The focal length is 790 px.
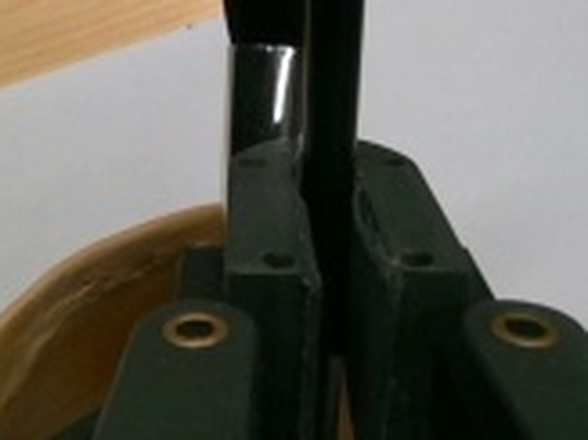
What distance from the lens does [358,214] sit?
9.3 cm

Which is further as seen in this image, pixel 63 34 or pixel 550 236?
pixel 63 34

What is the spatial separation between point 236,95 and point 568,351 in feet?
0.164

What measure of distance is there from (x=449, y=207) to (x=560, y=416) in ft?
0.585

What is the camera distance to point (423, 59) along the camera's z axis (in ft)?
0.923

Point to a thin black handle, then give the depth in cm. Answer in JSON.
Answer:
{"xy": [337, 1], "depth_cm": 8.8}

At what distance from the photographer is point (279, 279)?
79mm

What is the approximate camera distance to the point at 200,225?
0.118 metres

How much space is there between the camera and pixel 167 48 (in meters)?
0.275

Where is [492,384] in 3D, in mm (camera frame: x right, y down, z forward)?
(16, 14, 68)

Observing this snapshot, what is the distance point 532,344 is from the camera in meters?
0.073

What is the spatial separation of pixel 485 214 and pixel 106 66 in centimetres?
13.5

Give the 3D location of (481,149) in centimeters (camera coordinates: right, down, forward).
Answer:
(5.9, -2.3, 25.5)

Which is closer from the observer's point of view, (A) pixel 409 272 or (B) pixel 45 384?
(A) pixel 409 272

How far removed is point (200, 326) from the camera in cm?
7.4

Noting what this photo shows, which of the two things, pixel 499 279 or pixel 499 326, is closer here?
pixel 499 326

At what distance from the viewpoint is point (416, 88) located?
27.1 centimetres

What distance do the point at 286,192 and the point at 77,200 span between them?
0.495 ft
